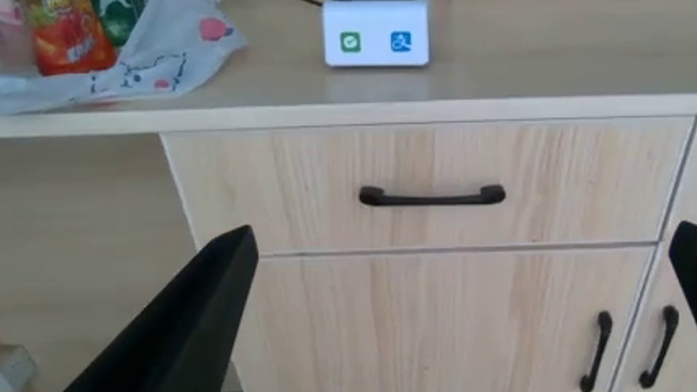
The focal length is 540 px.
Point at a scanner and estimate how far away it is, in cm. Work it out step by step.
Pixel: (377, 26)
Endpoints: (323, 17), (427, 17)
Apparent span = 427 − 323 = 104 px
Real span ≈ 9.3 cm
Depth = focal length × real span / apparent span = 540 × 9.3 / 104 = 48.3 cm
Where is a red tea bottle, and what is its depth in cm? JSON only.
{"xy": [67, 18], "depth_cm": 43.9}
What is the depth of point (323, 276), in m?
0.55
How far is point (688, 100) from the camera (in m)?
0.46
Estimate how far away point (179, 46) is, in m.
0.46
